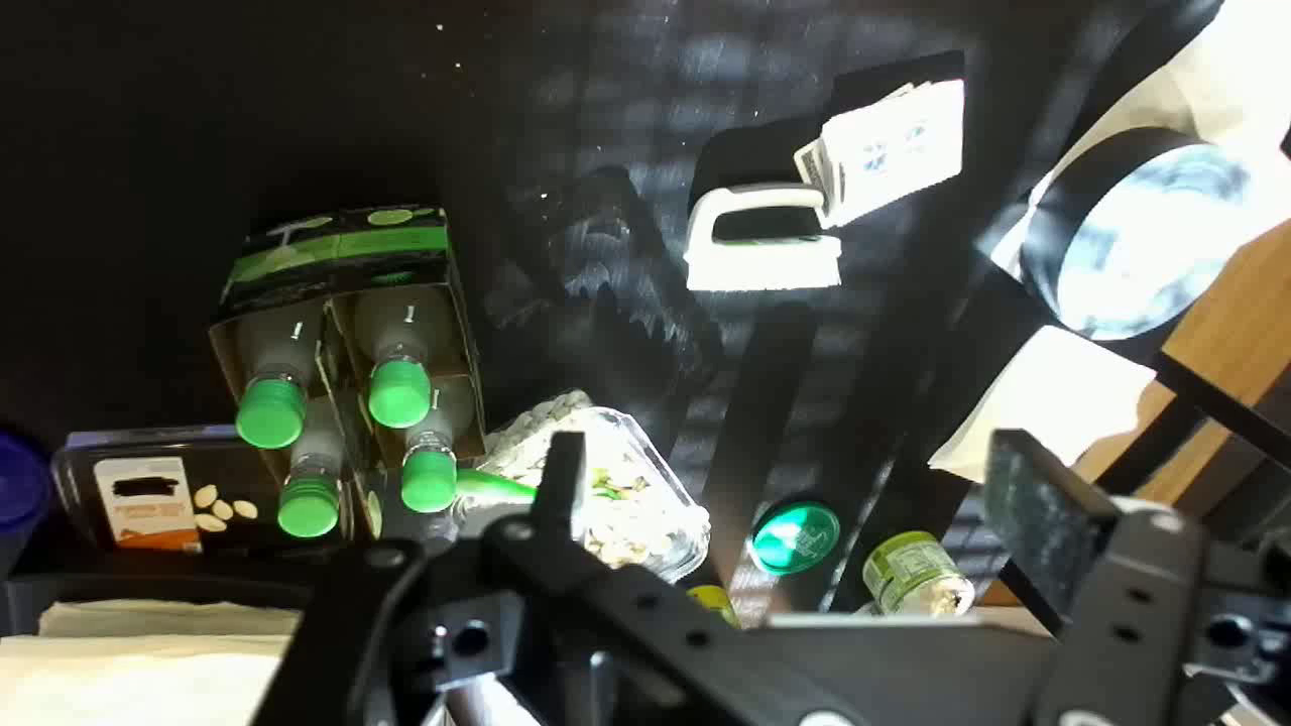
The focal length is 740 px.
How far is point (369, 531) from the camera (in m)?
0.440
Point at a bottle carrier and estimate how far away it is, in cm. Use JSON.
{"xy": [338, 256], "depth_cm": 40.1}
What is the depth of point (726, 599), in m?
0.722
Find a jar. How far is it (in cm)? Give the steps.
Location: (913, 575)
Edges: (862, 572), (962, 573)
Size in pixels = √((962 − 862)² + (573 − 572)²) = 100 px
Actual size ≈ 9.5 cm
Distance from the camera = focal length × actual size / size in pixels = 740 × 9.5 / 100 = 70.3 cm
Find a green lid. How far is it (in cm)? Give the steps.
Location: (797, 536)
Edges: (755, 558), (835, 518)
Size in pixels = √((835 − 755)² + (558 − 518)²) = 89 px
Actual size ≈ 8.5 cm
Distance from the camera = focal length × actual size / size in pixels = 740 × 8.5 / 89 = 70.7 cm
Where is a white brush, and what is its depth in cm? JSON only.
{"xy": [763, 266], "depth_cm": 51.3}
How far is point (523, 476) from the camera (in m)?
0.541
